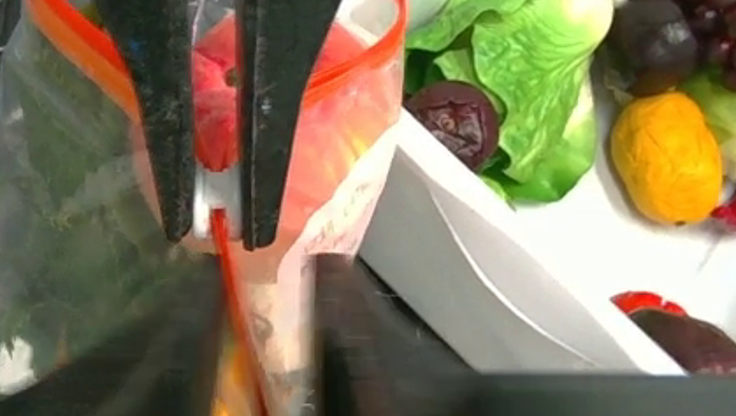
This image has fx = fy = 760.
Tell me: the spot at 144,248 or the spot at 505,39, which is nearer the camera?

The spot at 144,248

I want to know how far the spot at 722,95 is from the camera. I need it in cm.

50.6cm

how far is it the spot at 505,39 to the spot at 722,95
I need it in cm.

17.7cm

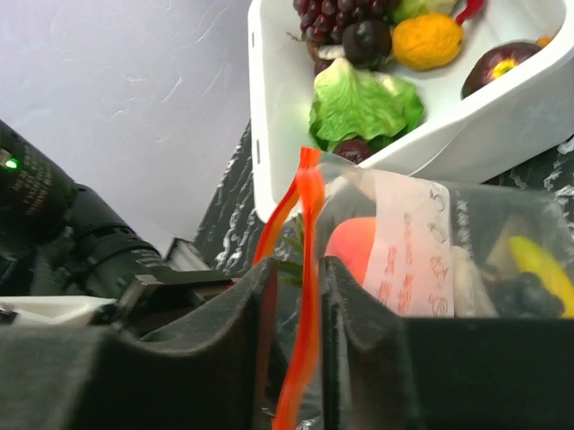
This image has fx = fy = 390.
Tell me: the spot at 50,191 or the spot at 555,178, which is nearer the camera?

The spot at 50,191

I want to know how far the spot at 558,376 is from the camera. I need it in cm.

2.9cm

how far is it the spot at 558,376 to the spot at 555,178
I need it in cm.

38.4cm

